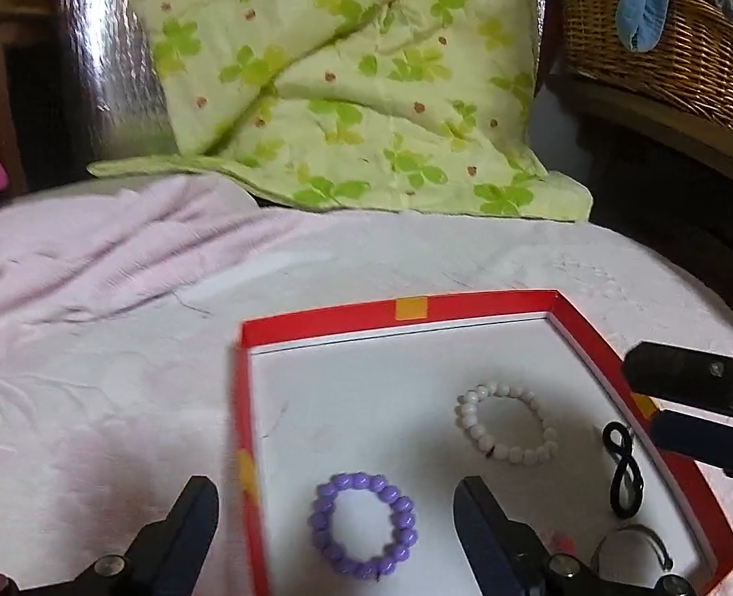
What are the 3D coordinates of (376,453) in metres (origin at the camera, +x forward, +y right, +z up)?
(0.226, 0.006, -0.088)

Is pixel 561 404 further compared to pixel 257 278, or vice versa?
pixel 257 278

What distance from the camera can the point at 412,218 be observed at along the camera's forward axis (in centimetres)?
55.4

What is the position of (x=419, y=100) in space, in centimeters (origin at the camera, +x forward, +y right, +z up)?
(67.9, 9.7, 35.2)

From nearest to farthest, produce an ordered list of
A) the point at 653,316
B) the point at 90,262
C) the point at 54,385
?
the point at 54,385
the point at 90,262
the point at 653,316

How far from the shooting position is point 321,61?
0.673 m

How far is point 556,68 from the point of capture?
78.8 cm

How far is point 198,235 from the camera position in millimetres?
415

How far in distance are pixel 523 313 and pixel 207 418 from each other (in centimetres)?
26.5

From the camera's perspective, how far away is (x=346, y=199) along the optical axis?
0.576 m

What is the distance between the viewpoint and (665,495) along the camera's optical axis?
0.201 meters

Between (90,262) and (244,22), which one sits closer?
(90,262)

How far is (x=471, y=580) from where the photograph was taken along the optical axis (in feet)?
0.534

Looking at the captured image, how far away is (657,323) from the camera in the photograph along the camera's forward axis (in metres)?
0.388

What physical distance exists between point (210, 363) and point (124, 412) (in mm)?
75

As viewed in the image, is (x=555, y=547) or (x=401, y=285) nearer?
(x=555, y=547)

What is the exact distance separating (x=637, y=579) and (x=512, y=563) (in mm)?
177

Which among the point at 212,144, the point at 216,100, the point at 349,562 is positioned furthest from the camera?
the point at 212,144

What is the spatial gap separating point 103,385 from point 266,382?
13.2 centimetres

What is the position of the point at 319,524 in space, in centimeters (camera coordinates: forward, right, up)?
(18.4, -2.2, -11.1)

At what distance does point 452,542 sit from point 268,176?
1.790 feet

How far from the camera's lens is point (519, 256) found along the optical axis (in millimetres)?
472

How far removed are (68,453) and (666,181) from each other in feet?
3.976
